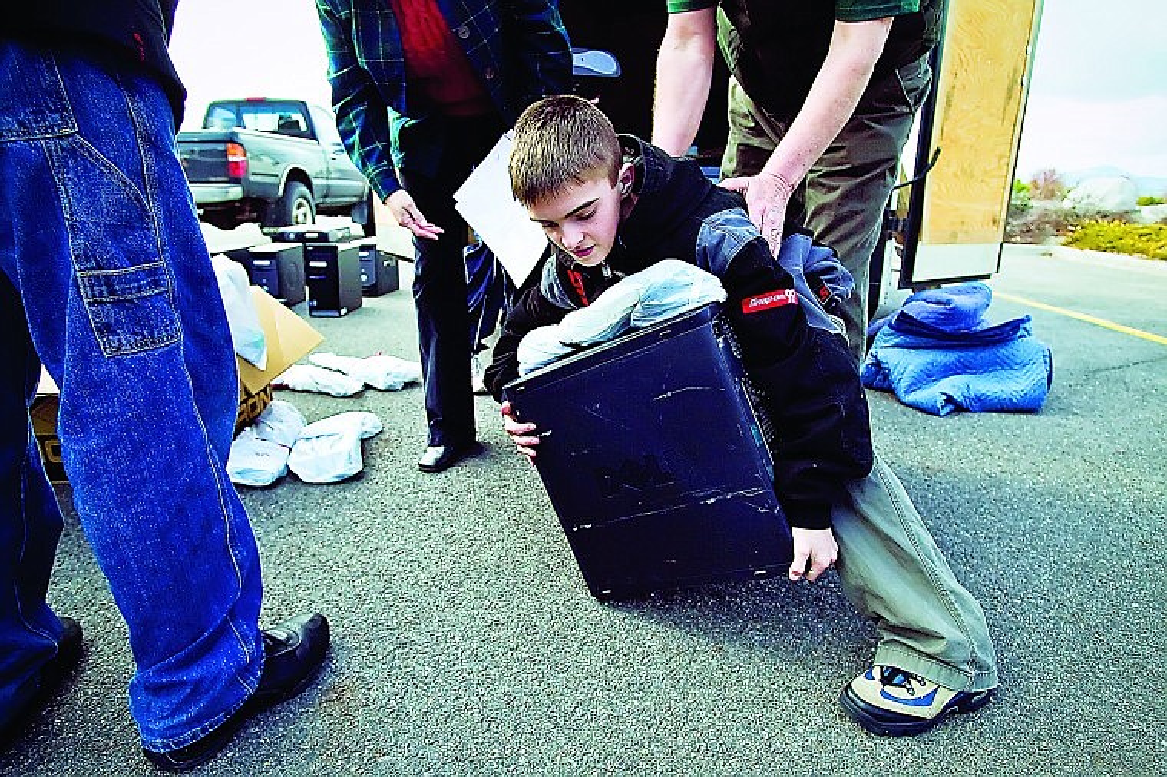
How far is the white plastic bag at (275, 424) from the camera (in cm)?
210.7
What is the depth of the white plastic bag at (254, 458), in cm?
192.2
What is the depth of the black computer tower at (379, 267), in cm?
494.1
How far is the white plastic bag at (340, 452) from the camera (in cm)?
197.8
